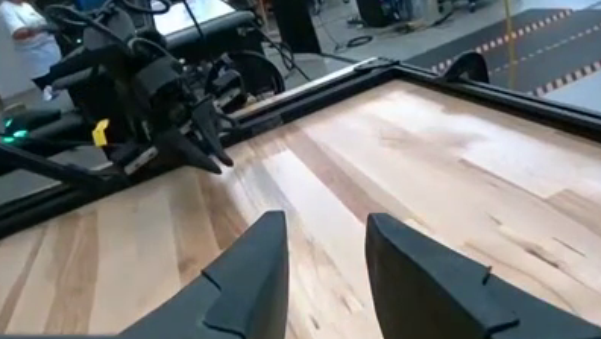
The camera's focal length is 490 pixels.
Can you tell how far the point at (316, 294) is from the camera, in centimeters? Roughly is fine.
The depth of the point at (316, 294) is 38 cm.
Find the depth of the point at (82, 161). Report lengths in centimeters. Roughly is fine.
The point at (82, 161) appears at a camera distance of 72 cm.
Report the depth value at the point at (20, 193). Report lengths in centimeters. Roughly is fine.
In camera coordinates, the point at (20, 193) has a depth of 80 cm.
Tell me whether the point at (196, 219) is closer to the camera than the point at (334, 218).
no
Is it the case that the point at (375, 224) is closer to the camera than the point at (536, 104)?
yes
